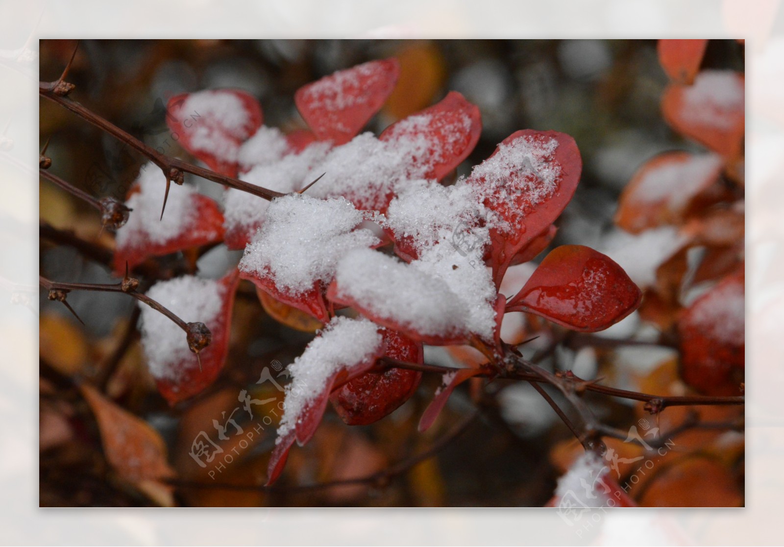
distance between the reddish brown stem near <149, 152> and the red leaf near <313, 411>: 4 cm.
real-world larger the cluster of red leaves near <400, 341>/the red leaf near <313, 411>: The cluster of red leaves.
